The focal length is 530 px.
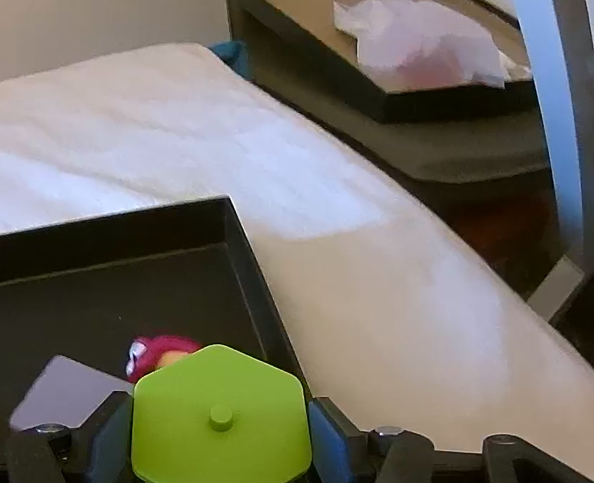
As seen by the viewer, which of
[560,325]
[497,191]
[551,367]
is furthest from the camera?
[560,325]

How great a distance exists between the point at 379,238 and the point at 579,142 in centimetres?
19.7

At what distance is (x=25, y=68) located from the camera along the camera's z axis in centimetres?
130.8

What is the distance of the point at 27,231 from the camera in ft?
0.839

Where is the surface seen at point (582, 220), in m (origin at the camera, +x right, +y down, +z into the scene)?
(0.273, -0.024, 0.457)

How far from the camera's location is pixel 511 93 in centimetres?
53.2

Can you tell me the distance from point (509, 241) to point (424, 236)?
0.329 metres

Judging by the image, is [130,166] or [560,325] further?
[560,325]

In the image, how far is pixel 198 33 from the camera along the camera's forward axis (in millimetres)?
1532

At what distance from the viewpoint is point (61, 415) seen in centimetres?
16.5

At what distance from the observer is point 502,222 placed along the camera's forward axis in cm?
56.1

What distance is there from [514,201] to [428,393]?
0.383m

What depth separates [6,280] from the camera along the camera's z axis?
0.263m

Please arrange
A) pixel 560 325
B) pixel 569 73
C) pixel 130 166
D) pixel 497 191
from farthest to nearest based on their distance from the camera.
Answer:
1. pixel 560 325
2. pixel 497 191
3. pixel 130 166
4. pixel 569 73

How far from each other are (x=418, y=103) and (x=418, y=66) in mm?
39

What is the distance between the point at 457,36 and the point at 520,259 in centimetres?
28.9

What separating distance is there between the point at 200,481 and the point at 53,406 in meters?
0.085

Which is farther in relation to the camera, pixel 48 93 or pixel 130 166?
pixel 48 93

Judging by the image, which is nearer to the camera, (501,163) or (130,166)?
(130,166)

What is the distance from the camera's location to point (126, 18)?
138.7 centimetres

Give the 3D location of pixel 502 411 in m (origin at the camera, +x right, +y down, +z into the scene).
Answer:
(0.093, 0.073, 0.216)

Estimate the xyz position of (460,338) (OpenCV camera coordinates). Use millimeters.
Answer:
(81, 46, 250)

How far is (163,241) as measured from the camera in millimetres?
286
